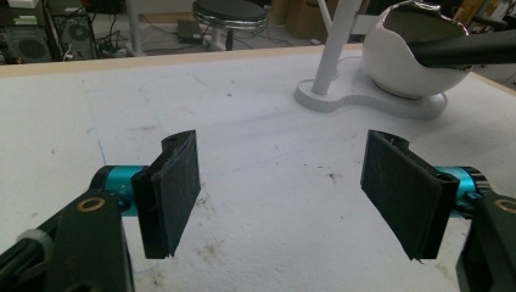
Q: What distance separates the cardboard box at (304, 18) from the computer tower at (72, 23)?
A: roughly 186.0 centimeters
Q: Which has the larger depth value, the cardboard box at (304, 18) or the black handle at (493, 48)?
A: the cardboard box
